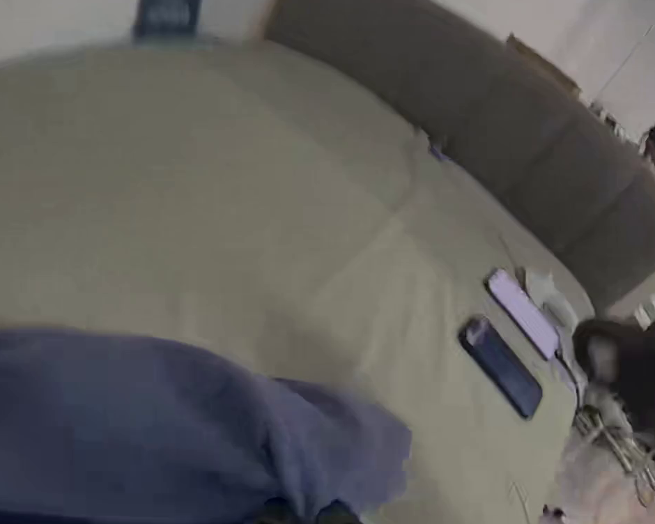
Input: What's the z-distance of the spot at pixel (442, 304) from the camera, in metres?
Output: 0.508 metres
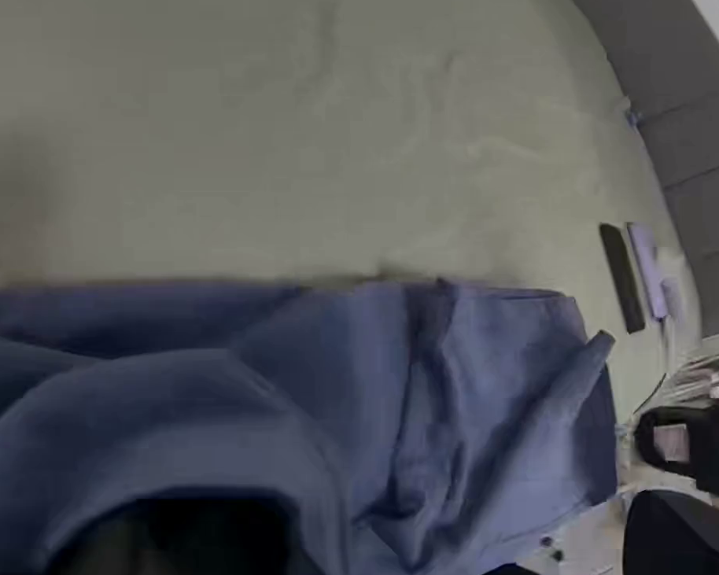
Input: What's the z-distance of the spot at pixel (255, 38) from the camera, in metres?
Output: 0.216 metres
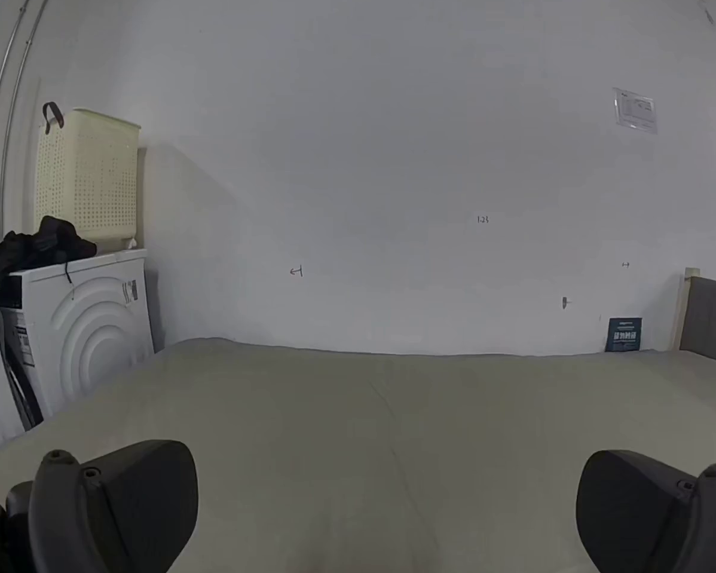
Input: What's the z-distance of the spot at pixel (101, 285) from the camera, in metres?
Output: 0.919 metres
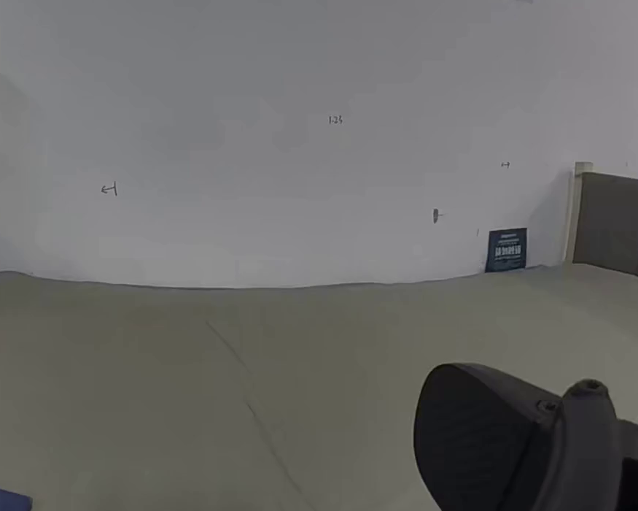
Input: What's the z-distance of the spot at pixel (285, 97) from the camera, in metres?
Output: 1.097 metres
